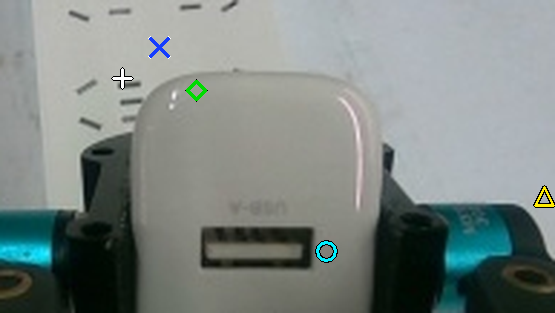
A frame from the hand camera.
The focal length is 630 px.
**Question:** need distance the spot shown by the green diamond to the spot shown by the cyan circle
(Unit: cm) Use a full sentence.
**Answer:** Taking depth into account, the spot shown by the green diamond and the spot shown by the cyan circle are 2.9 cm apart.

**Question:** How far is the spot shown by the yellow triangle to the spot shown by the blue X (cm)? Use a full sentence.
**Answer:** Measured point to point, the spot shown by the yellow triangle and the spot shown by the blue X are 16.1 cm apart.

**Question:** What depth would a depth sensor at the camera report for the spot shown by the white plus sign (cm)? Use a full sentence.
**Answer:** The distance between the lens and the spot shown by the white plus sign is 21.0 cm.

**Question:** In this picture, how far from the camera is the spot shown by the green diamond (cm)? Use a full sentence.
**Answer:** The spot shown by the green diamond has a depth from the camera of 8.7 cm.

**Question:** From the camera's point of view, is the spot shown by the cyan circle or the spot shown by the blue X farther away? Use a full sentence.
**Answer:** For the spot shown by the blue X versus the spot shown by the cyan circle, the deeper object is the spot shown by the blue X.

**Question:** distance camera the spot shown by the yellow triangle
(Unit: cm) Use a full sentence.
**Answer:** Measured from the camera, the spot shown by the yellow triangle is 26.3 cm away.

